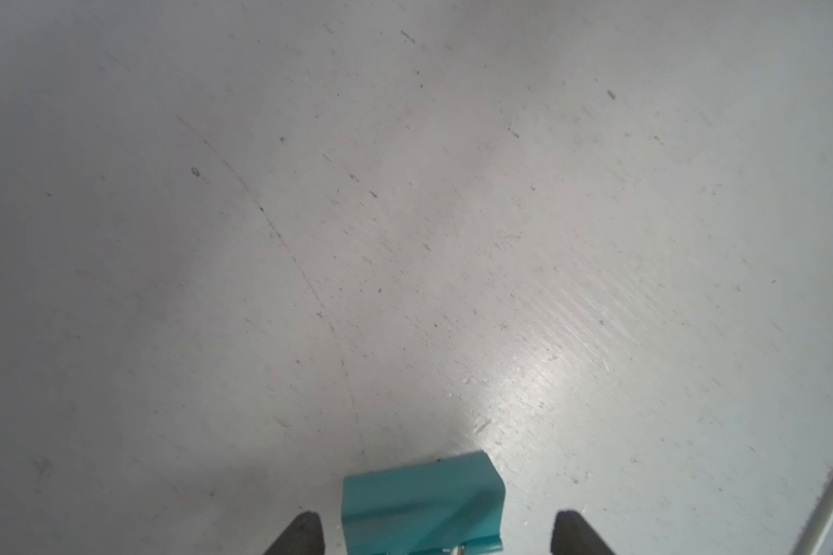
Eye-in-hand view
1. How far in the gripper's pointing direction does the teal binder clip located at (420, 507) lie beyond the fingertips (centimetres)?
0.9 cm
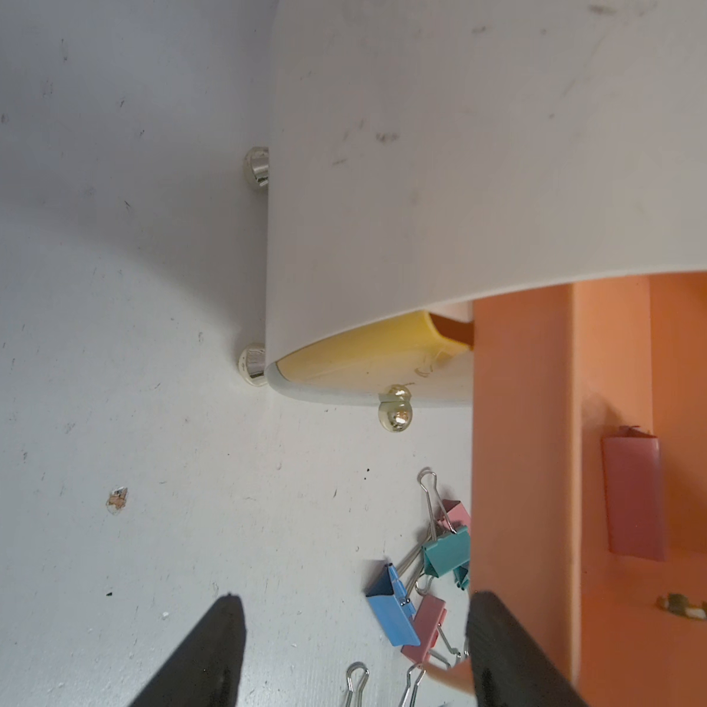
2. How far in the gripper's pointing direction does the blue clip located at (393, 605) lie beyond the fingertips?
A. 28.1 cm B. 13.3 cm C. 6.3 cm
B.
